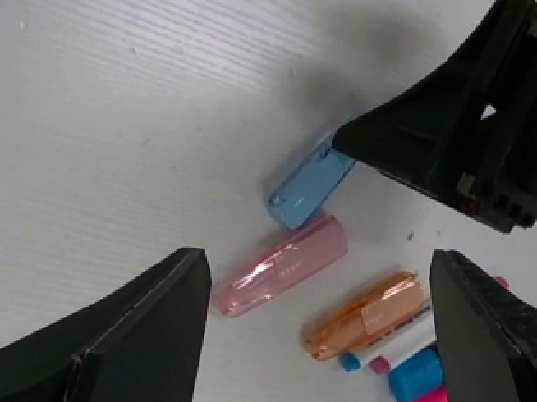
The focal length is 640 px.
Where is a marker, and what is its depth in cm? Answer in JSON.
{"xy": [394, 299], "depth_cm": 39.8}
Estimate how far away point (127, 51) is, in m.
0.310
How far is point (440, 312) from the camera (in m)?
0.134
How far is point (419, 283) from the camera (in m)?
0.412
